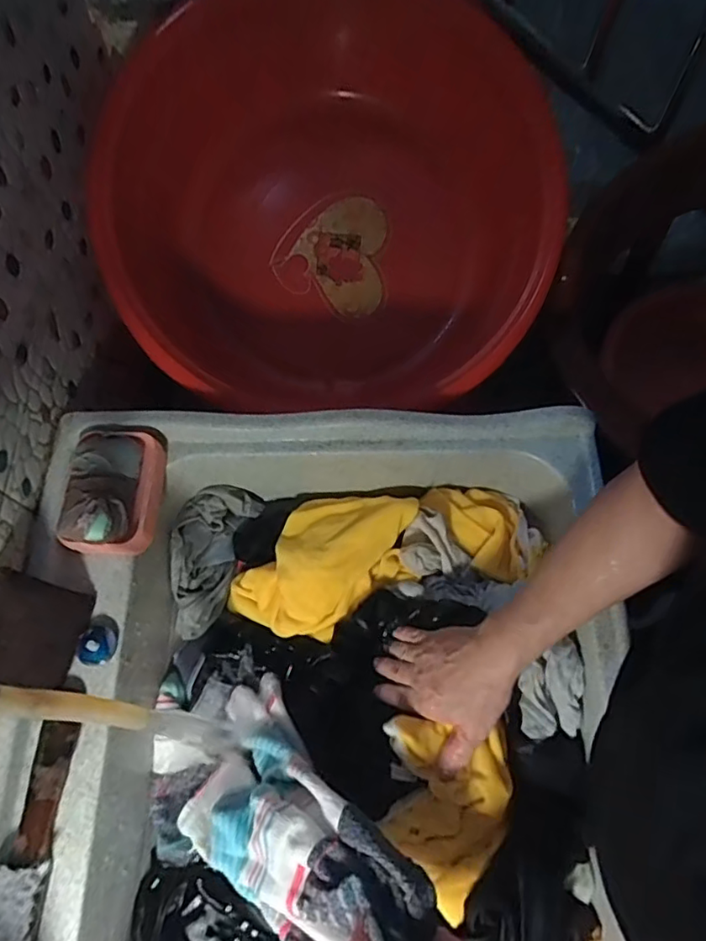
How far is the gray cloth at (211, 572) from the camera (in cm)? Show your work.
Edges: (242, 488), (182, 640)
Physical span ≈ 19.1 cm
Apparent span = √((242 - 182)² + (640 - 488)²) = 163 px
Focal length ≈ 580 px
Depth = focal length × physical span / apparent span = 580 × 19.1 / 163 = 68.0 cm
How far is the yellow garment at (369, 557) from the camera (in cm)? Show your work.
Edges: (232, 580), (522, 555)
Physical span ≈ 33.2 cm
Apparent span = √((522 - 232)² + (580 - 555)²) = 291 px
Depth = focal length × physical span / apparent span = 580 × 33.2 / 291 = 66.2 cm
